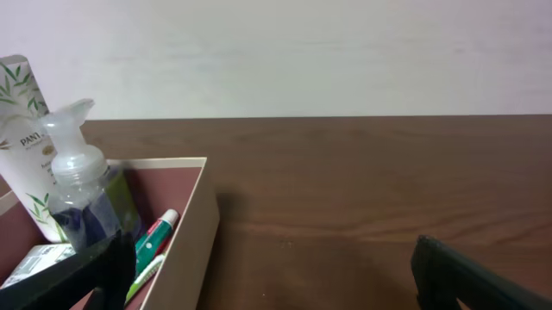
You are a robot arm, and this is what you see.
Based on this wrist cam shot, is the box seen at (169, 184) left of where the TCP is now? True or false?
true
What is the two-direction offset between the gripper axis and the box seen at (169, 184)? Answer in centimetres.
left by 12.2 centimeters, then down by 9.6 centimeters
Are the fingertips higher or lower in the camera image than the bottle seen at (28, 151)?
lower
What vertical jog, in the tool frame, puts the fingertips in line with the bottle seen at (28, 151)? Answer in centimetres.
down by 3.3 centimeters
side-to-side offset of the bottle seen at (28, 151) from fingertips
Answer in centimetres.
left by 22.7 centimeters
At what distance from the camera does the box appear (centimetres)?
approx. 32.4 centimeters
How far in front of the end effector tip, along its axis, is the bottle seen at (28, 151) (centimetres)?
approx. 16.0 centimeters
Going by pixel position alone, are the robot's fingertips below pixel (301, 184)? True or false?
true
